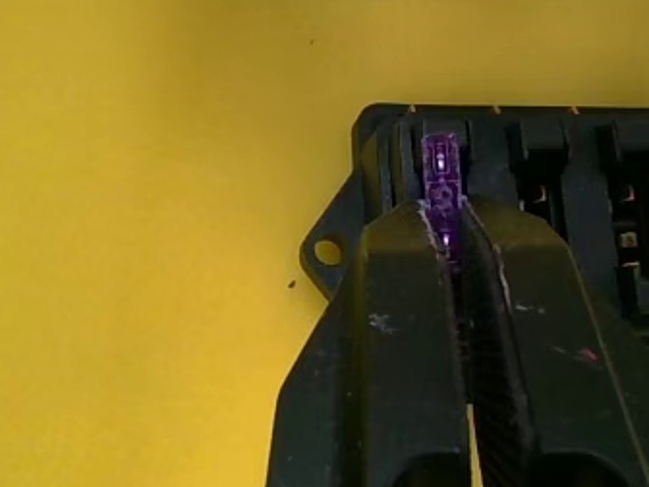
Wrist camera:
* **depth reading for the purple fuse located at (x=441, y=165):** 10.4 centimetres.
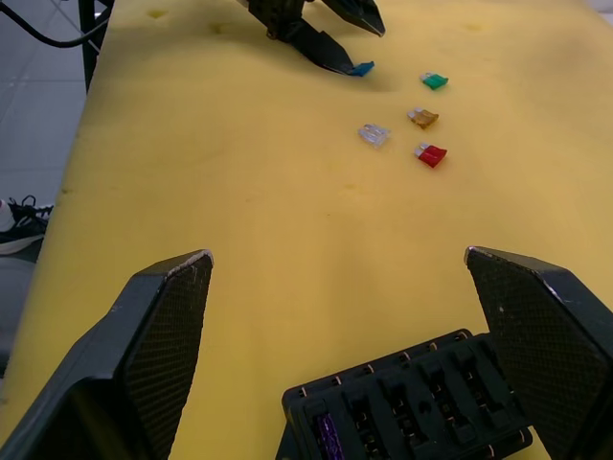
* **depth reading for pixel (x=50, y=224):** 20.7 centimetres.
